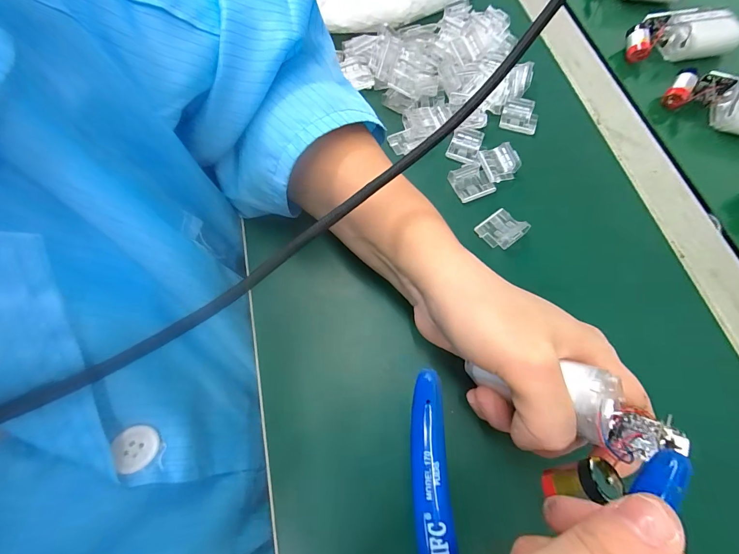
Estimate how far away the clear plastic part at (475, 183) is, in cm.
25.8
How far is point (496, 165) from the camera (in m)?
0.257
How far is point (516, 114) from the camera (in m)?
0.276
